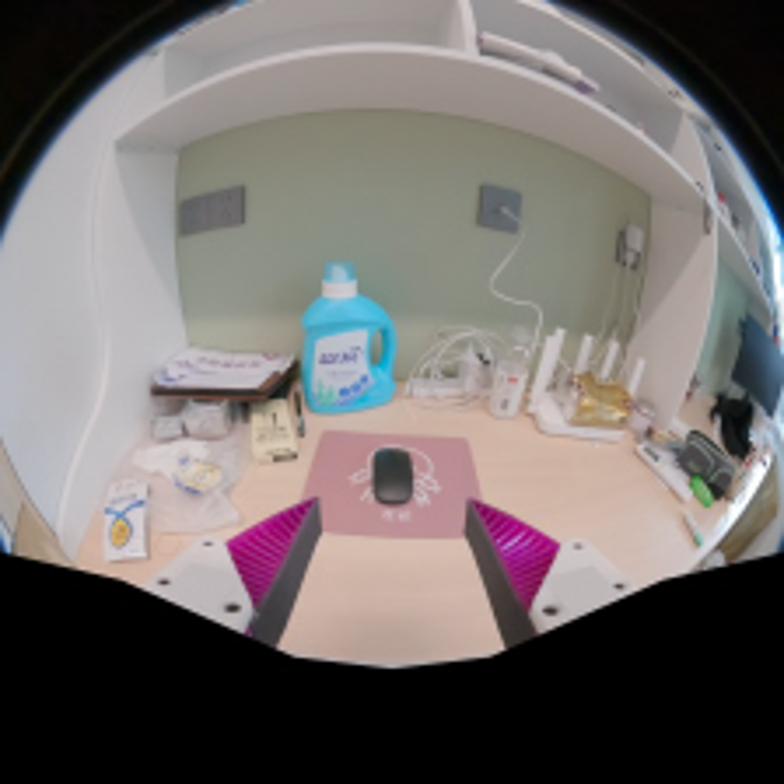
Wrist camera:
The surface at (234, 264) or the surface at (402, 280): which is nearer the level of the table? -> the surface at (402, 280)
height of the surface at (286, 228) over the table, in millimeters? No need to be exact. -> 344 mm
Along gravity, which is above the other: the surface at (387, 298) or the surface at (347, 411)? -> the surface at (387, 298)
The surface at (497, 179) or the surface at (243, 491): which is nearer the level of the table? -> the surface at (243, 491)
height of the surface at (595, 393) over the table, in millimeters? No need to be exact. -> 95 mm
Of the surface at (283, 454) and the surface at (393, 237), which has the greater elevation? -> the surface at (393, 237)
